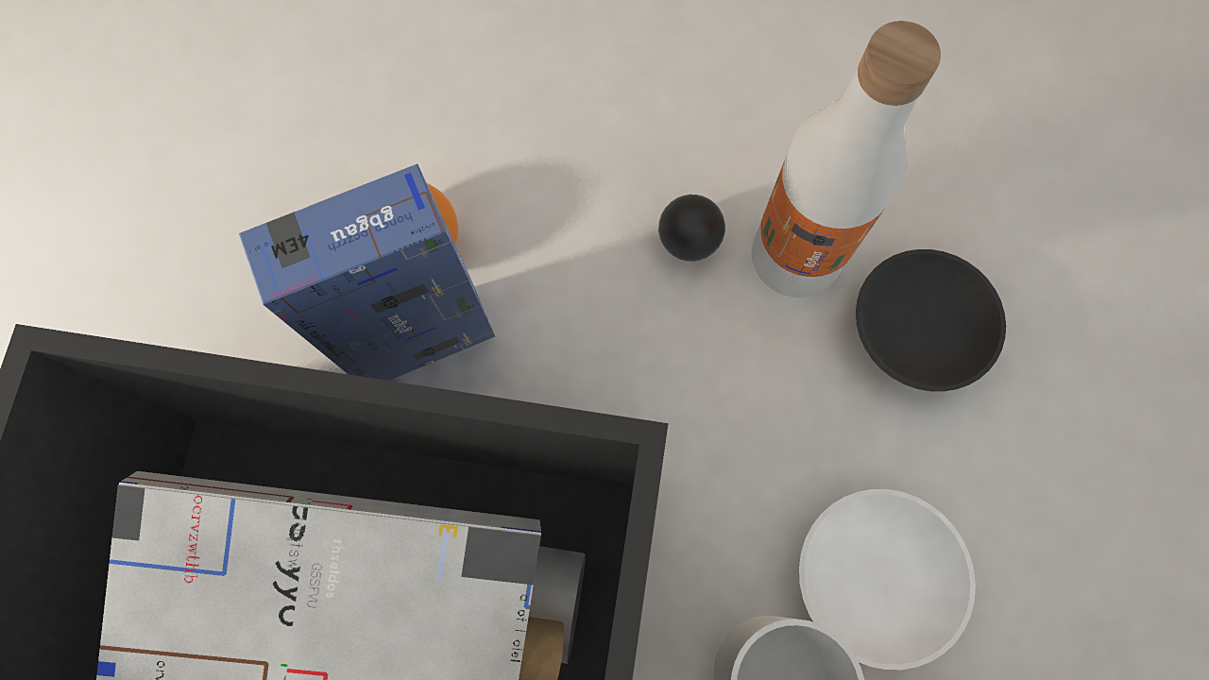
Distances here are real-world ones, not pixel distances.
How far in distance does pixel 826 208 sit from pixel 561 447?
0.593ft

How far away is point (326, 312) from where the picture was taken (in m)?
0.440

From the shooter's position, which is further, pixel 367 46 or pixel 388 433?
pixel 367 46

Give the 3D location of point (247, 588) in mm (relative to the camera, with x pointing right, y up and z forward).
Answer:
(-159, -111, 401)

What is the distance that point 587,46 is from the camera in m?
0.640

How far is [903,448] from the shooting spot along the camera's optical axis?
1.835 ft

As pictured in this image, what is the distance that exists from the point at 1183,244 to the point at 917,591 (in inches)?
11.66

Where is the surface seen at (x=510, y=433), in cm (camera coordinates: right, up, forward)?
(-4.4, -4.3, 41.7)

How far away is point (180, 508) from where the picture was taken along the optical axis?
394 mm

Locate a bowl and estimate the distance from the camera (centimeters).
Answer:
(888, 578), 53.4 centimeters

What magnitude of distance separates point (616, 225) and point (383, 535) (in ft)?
0.916

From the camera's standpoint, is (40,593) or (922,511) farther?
(922,511)

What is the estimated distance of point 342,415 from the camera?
447 millimetres

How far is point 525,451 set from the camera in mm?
471

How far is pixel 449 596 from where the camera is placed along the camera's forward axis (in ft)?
1.348

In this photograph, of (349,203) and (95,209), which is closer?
(349,203)

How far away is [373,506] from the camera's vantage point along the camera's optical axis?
1.353 ft

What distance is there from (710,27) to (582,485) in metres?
0.338

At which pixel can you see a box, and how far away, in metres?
(370, 278), 0.425 metres
